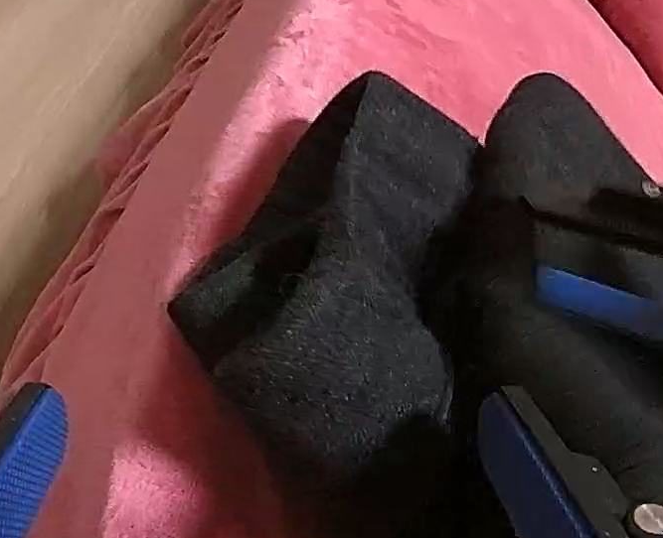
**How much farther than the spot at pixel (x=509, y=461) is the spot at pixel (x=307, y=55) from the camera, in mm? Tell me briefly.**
About 203 millimeters further away.

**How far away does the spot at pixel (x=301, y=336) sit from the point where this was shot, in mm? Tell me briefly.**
Depth: 128 millimeters.

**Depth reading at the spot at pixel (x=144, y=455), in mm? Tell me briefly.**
Its depth is about 156 millimeters.

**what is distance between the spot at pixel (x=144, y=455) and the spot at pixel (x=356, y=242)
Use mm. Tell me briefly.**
roughly 81 millimeters

